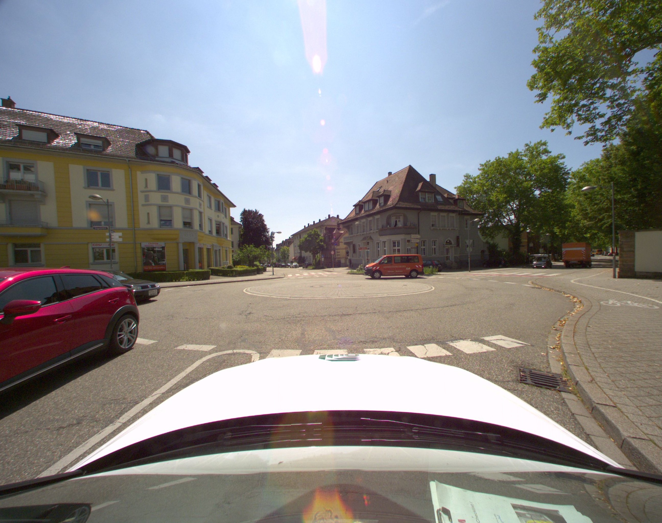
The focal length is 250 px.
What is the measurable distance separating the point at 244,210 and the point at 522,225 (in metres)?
54.3

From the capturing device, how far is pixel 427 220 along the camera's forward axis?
3427 centimetres

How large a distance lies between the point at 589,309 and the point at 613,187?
14.1m

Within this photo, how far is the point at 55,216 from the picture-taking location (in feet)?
68.0

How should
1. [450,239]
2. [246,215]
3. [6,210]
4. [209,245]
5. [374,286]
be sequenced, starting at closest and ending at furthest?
[374,286]
[6,210]
[209,245]
[450,239]
[246,215]

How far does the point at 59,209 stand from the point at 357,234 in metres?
33.7

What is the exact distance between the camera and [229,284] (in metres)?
17.1

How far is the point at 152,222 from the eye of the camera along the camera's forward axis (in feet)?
76.7

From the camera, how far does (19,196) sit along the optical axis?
1967 centimetres

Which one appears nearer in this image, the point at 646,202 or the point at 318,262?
the point at 646,202

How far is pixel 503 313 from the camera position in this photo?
6442 millimetres

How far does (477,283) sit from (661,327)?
9.56m

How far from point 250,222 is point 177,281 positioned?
121ft

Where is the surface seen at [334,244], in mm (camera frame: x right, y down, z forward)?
(-150, -3293, 54093)

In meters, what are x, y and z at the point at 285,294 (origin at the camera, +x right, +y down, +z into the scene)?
(-2.03, 1.40, 10.10)

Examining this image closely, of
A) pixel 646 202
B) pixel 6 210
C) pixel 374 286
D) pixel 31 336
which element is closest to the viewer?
pixel 31 336

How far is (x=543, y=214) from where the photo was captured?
1377 inches

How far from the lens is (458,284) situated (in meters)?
14.1

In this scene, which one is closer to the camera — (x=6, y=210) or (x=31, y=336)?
(x=31, y=336)

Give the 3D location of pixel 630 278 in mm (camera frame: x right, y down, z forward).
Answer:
(16743, 1054, 14060)

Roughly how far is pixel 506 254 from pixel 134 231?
182ft

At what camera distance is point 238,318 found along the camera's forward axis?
259 inches

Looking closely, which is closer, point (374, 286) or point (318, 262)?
point (374, 286)
